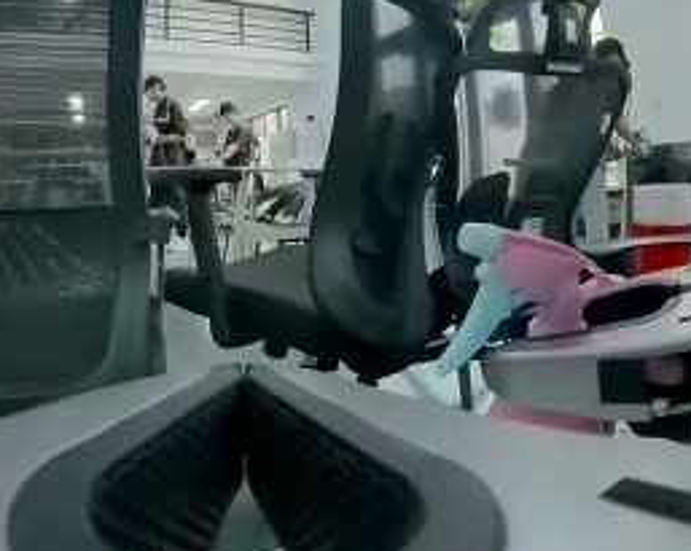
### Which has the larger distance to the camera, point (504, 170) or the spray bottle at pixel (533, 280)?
point (504, 170)

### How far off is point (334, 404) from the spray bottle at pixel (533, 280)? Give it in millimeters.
136 mm

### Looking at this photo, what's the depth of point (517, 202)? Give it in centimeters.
97.3 cm

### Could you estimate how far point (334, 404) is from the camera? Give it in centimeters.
9.7 cm

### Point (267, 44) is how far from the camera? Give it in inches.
178.1 in

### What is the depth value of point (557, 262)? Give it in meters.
0.194 m

